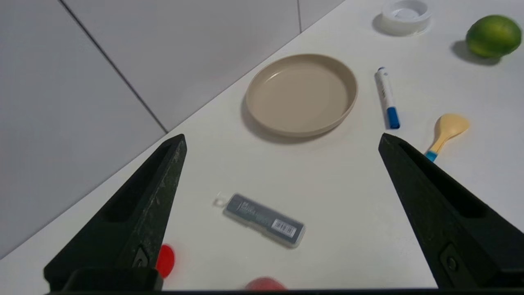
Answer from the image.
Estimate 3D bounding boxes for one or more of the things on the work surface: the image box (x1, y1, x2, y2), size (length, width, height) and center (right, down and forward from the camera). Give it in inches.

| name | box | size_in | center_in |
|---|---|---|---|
| blue white marker | [377, 67, 400, 129] | [5.4, 0.7, 0.7] | [8.9, -3.5, 18.9] |
| beige round plate | [246, 54, 357, 137] | [8.1, 7.8, 0.8] | [3.0, -4.3, 20.9] |

